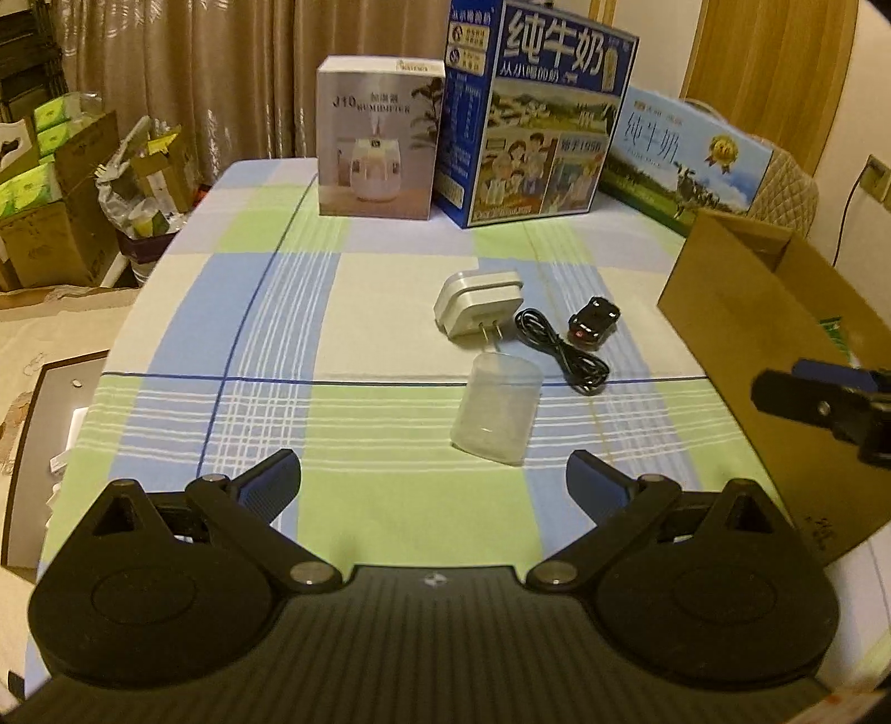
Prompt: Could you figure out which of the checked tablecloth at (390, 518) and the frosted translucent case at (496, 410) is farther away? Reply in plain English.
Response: In terms of distance to the camera, between the checked tablecloth at (390, 518) and the frosted translucent case at (496, 410) the larger belongs to the frosted translucent case.

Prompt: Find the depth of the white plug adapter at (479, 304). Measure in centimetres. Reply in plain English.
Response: The distance from the camera to the white plug adapter at (479, 304) is 30.5 cm.

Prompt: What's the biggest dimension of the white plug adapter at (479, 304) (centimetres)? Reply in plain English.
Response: Tip to tip, the white plug adapter at (479, 304) measures about 7.2 cm.

